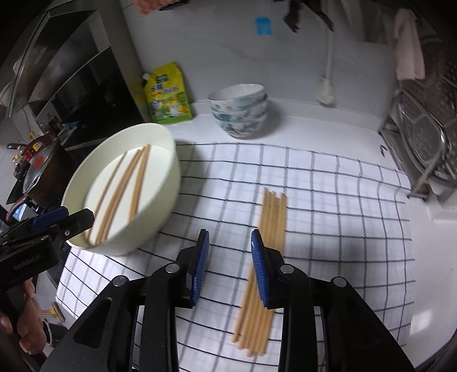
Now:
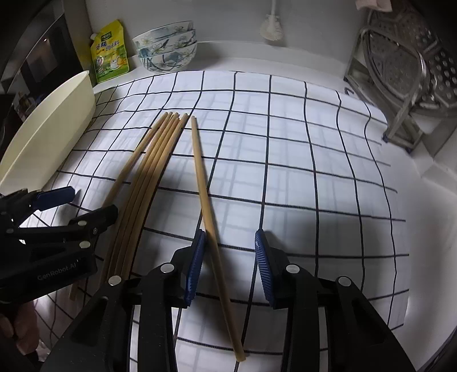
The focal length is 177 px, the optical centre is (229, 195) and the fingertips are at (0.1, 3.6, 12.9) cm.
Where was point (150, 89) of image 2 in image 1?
[238, 158]
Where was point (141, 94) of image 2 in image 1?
[230, 161]
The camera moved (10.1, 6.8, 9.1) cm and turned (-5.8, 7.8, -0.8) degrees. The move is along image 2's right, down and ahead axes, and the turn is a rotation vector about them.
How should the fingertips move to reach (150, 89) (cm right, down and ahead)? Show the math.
Match in image 1: (238, 158)
Lens distortion: too large to triangulate
Depth ≈ 22.5 cm
Right of the camera ≈ -12.8 cm
Down from the camera ≈ -17.1 cm
Offset = (right, down, depth) − fingertips = (-12.8, -17.1, 22.5) − (0.1, 3.6, 12.9) = (-12.9, -20.7, 9.6) cm
Would the fingertips close on that exact spot? no
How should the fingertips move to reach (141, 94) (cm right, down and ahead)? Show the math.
Match in image 1: (230, 161)
Lens distortion: too large to triangulate
Depth ≈ 22.4 cm
Right of the camera ≈ -14.3 cm
Down from the camera ≈ -16.4 cm
Offset = (right, down, depth) − fingertips = (-14.3, -16.4, 22.4) − (0.1, 3.6, 12.9) = (-14.4, -20.0, 9.5) cm
Would the fingertips close on that exact spot? no
